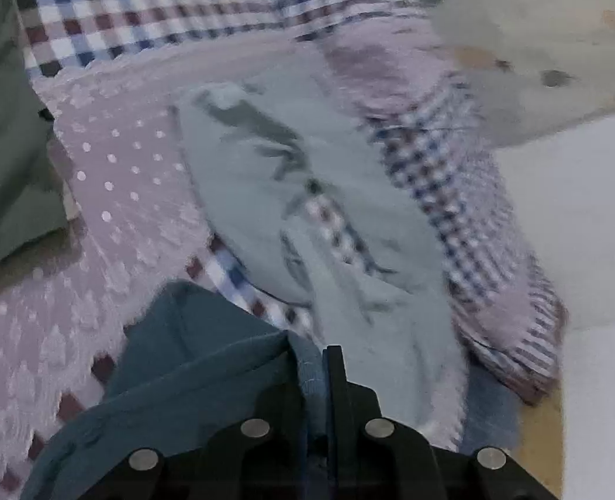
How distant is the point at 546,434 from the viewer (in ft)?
3.59

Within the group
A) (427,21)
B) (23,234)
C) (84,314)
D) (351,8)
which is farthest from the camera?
(427,21)

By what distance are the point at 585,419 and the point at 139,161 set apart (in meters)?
1.74

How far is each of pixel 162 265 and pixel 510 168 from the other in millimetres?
1295

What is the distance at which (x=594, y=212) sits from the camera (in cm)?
111.6

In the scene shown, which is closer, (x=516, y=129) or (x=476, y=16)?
(x=476, y=16)

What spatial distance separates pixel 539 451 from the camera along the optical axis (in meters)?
1.05

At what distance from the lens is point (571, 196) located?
1133mm

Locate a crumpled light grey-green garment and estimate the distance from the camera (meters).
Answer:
(285,186), 0.492 meters

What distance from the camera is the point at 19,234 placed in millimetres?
192

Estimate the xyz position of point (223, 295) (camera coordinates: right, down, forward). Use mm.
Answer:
(-93, 50, 388)

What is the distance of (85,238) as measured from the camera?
0.864 ft

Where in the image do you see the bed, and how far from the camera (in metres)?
(104, 180), 0.291 metres

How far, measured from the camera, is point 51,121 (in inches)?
8.54

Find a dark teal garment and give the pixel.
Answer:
[180,373]

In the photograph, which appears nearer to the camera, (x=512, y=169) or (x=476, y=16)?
(x=476, y=16)

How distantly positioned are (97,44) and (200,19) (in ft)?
0.67

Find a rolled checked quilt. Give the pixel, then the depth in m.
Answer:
[443, 186], 0.851 m

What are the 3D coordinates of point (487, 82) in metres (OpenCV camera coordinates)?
(0.631, -0.600, 1.052)

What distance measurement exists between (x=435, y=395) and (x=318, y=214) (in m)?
0.51

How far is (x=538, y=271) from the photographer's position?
124.7 centimetres
